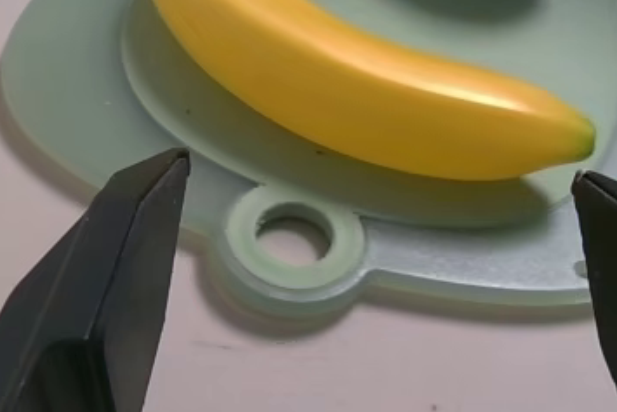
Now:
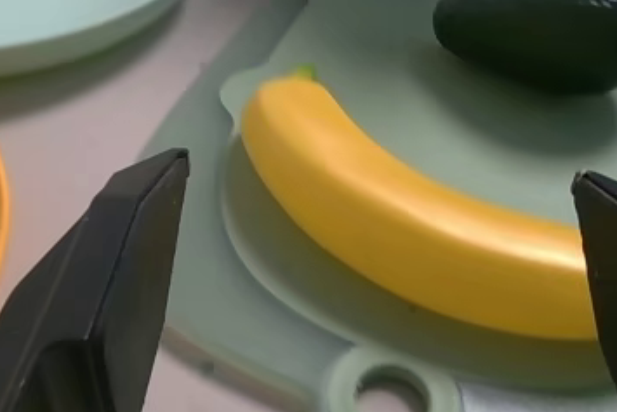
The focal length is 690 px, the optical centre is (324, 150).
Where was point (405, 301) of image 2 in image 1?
[313, 146]
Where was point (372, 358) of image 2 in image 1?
[276, 198]
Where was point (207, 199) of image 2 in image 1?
[106, 46]
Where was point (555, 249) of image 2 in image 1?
[465, 86]
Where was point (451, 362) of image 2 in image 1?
[356, 202]
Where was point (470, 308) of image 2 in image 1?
[377, 147]
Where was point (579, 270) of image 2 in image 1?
[489, 107]
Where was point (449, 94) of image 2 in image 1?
out of view
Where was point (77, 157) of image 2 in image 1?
out of view
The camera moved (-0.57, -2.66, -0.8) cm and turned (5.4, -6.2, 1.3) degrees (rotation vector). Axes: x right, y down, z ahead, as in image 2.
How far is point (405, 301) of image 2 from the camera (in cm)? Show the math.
In image 1: (313, 146)
Lens distortion: small
Corrected for the turn = (313, 146) rotated by (-5.4, 6.2, -1.3) degrees = (389, 211)
Parallax in y = 211 - 301 = -90 px
Pixels from centre = 211 - 150 = 61 px
Depth = (focal length * move down - pixels from centre * move ahead) / parallax = (690 * (-2.66) - 61 * (-0.8)) / (-90) = (-1835.4 - (-48.8)) / (-90) = -1786.6 / (-90) = 19.9 cm
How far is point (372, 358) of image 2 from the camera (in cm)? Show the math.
In image 1: (276, 198)
Lens distortion: small
Corrected for the turn = (276, 198) rotated by (-5.4, 6.2, -1.3) degrees = (353, 264)
Parallax in y = 264 - 358 = -94 px
Pixels from centre = 264 - 150 = 114 px
Depth = (focal length * move down - pixels from centre * move ahead) / parallax = (690 * (-2.66) - 114 * (-0.8)) / (-94) = (-1835.4 - (-91.2)) / (-94) = -1744.2 / (-94) = 18.6 cm
